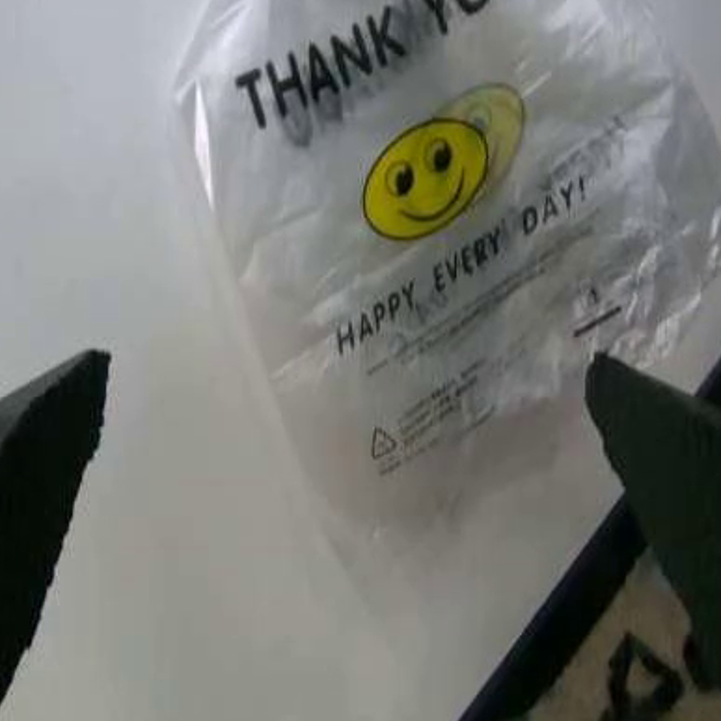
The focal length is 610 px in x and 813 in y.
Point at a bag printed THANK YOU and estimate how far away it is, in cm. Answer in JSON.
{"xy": [448, 256], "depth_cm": 45.4}
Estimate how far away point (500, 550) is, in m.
0.532
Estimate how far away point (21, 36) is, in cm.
37.8
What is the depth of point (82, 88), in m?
0.392
